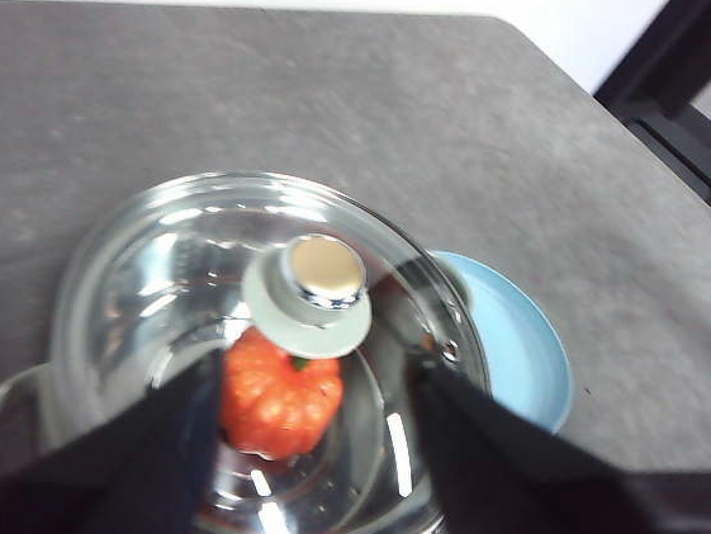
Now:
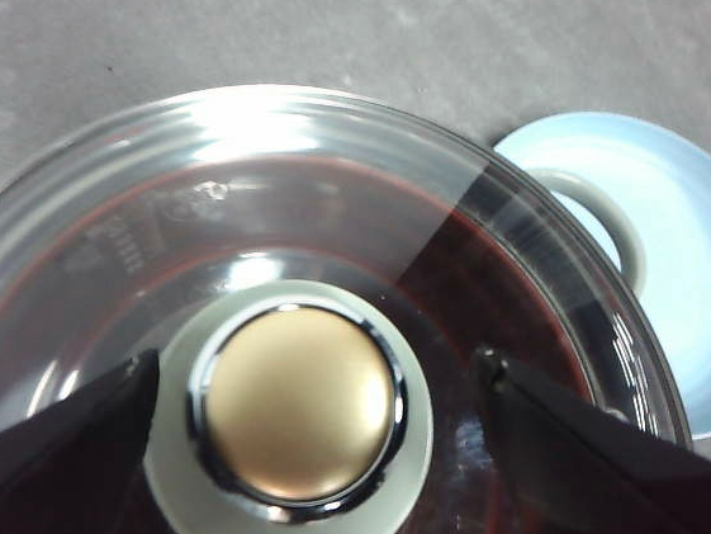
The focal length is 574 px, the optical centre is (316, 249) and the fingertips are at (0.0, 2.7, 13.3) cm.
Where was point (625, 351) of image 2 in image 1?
[456, 321]
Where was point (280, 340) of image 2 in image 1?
[318, 248]
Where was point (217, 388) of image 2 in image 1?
[295, 258]
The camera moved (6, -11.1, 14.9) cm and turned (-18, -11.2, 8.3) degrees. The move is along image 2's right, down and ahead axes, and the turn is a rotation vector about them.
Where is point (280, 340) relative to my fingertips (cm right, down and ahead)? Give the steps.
In image 1: (318, 248)
Lens distortion: small
With the camera's turn undone = (318, 248) rotated by (18, 11.2, -8.3) degrees = (421, 51)
Parallax in y = 51 - 340 = -289 px
Pixels from centre = 51 - 249 = -198 px
Depth = (focal length * move down - pixels from centre * move ahead) / parallax = (574 * (-11.1) - (-198) * 14.9) / (-289) = (-6371.4 - (-2950.2)) / (-289) = -3421.2 / (-289) = 11.8 cm
Right of the camera = (x - centre x) * depth / focal length = (280 - 316) * 11.8 / 574 = -0.7 cm
Down from the camera = (y - centre y) * depth / focal length = (340 - 249) * 11.8 / 574 = 1.9 cm
Offset = (right, down, depth) - fingertips = (-0.7, 1.9, 11.8) - (0.0, 2.7, 13.3) = (-0.7, -0.8, -1.5) cm
Is that point where the fingertips would close? maybe
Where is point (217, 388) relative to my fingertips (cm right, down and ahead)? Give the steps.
In image 1: (295, 258)
Lens distortion: small
With the camera's turn undone = (295, 258) rotated by (18, 11.2, -8.3) degrees = (398, 66)
Parallax in y = 66 - 388 = -322 px
Pixels from centre = 66 - 249 = -183 px
Depth = (focal length * move down - pixels from centre * move ahead) / parallax = (574 * (-11.1) - (-183) * 14.9) / (-322) = (-6371.4 - (-2726.7)) / (-322) = -3644.7 / (-322) = 11.3 cm
Right of the camera = (x - centre x) * depth / focal length = (217 - 316) * 11.3 / 574 = -1.9 cm
Down from the camera = (y - centre y) * depth / focal length = (388 - 249) * 11.3 / 574 = 2.7 cm
Offset = (right, down, depth) - fingertips = (-1.9, 2.7, 11.3) - (0.0, 2.7, 13.3) = (-1.9, 0.0, -2.0) cm
Is that point where the fingertips would close? yes
